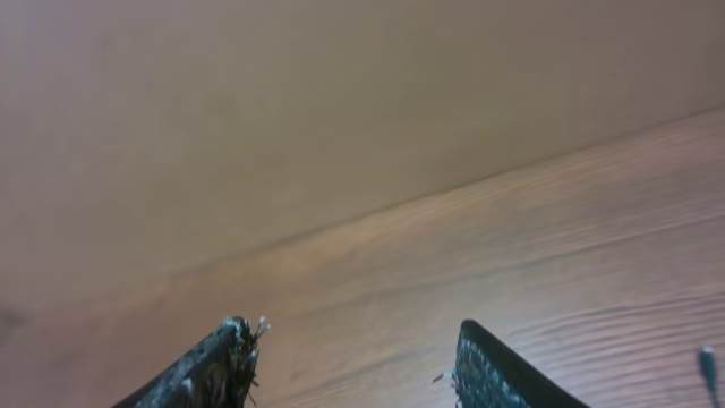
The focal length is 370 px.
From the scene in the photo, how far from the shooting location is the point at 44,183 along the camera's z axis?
591 mm

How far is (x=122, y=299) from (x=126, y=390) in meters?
0.230

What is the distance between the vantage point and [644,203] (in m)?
0.498

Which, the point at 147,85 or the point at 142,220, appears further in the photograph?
the point at 142,220

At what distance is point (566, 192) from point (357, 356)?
1.304 feet

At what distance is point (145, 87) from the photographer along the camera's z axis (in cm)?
48.0

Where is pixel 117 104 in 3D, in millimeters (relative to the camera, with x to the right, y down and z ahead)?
(-329, -132, 496)

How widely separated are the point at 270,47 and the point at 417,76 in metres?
0.192

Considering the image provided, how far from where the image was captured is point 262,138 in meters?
0.550

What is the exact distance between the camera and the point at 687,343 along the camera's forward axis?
39.1 centimetres

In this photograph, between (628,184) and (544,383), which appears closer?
(544,383)

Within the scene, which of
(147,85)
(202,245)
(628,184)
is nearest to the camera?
(147,85)

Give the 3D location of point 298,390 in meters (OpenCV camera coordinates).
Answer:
(-0.088, 0.273, 0.529)

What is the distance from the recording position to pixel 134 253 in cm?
73.6

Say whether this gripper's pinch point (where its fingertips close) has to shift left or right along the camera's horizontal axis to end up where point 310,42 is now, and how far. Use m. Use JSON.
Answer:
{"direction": "left", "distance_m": 0.059}

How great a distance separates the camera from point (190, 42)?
1.444 feet

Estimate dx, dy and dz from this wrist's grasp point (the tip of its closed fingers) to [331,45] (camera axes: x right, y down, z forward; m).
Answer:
(-0.034, -0.228, 0.358)

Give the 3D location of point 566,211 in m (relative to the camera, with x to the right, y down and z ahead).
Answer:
(0.304, 0.014, 0.536)

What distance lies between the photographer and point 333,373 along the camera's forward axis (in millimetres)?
525

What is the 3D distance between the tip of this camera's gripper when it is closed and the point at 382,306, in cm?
48.2

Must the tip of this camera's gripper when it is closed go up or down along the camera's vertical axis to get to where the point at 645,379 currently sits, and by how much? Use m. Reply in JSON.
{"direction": "down", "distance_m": 0.153}

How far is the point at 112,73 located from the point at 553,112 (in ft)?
1.992

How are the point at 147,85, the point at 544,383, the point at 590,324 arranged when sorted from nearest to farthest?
the point at 544,383
the point at 590,324
the point at 147,85

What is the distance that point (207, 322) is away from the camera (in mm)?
677

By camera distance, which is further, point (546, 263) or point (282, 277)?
point (282, 277)

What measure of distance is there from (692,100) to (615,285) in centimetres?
32.0

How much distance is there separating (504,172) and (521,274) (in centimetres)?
19.1
